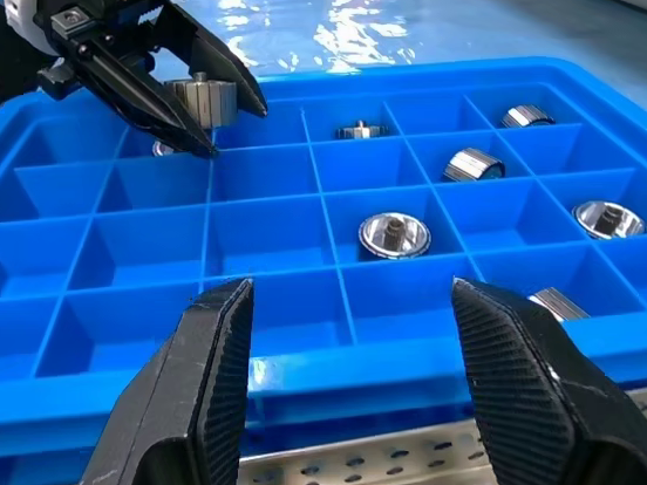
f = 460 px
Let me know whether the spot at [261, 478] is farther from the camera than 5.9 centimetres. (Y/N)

Y

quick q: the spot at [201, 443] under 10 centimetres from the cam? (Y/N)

Y

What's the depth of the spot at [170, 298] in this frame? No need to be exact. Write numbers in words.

eighteen centimetres

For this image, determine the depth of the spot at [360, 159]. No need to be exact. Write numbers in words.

twenty-six centimetres

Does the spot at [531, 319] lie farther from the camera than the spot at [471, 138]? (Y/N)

N

